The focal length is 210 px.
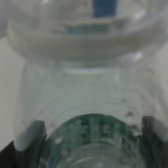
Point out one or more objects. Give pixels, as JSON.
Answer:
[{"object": "bottle", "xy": [93, 104]}]

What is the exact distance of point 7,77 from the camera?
24.0 centimetres

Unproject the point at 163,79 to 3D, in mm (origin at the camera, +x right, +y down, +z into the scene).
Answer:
(81, -4, 221)

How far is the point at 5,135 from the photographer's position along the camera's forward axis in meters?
0.179

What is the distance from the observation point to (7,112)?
198 millimetres

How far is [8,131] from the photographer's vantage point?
0.595ft

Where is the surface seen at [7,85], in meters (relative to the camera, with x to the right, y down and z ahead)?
(-0.082, 0.002, 0.228)

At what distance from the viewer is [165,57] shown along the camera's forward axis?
24.8 cm

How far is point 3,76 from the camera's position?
24.2 cm

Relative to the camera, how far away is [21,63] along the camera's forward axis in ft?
0.863

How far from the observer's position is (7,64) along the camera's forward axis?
0.261 m
